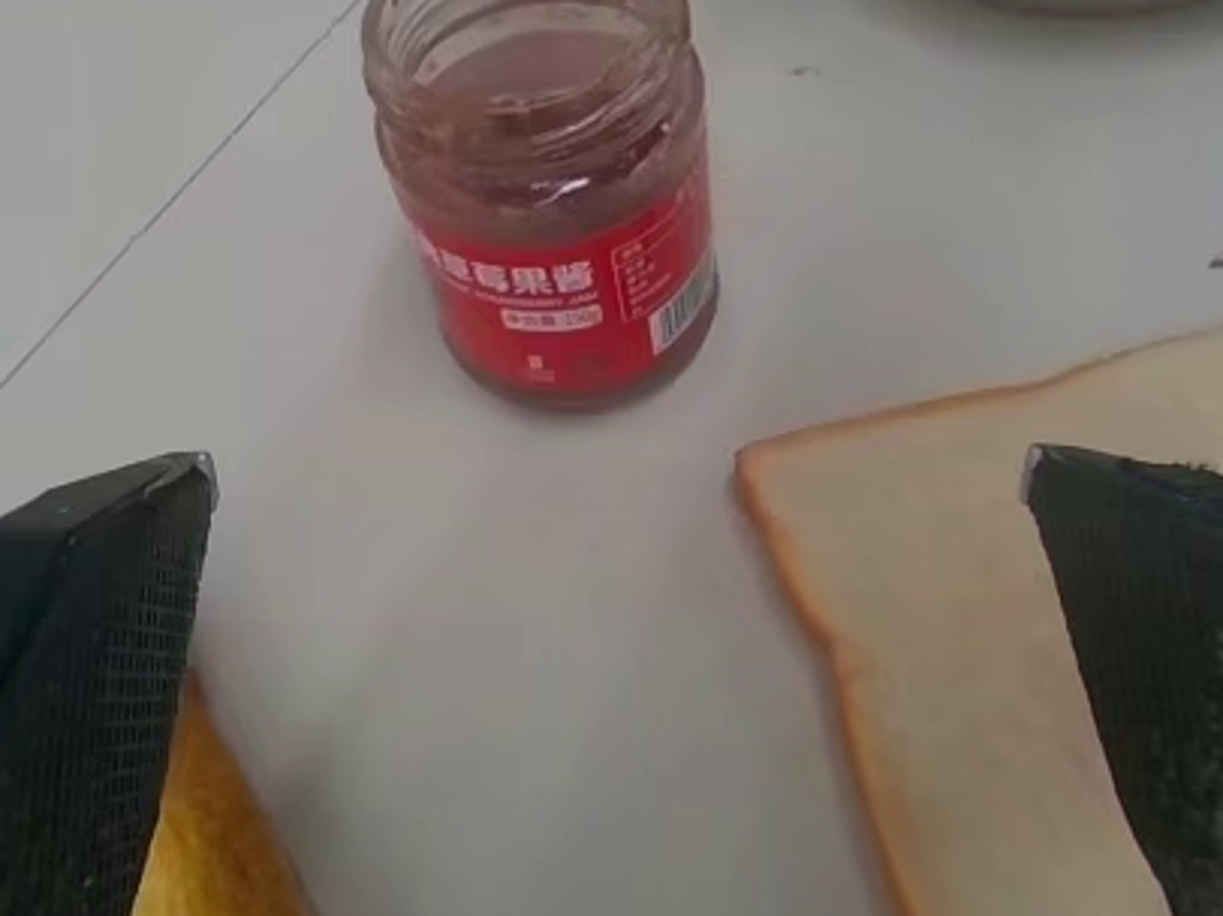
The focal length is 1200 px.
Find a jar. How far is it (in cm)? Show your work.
Pixel: (528, 212)
Opposite edges: (396, 191), (703, 130)
Size in pixels = √((703 − 396)² + (191 − 130)²) = 313 px
True size ≈ 5.3 cm
Distance = focal length × true size / size in pixels = 1200 × 5.3 / 313 = 20.3 cm
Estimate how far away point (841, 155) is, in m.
0.272
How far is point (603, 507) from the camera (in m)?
0.231
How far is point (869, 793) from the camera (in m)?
0.179
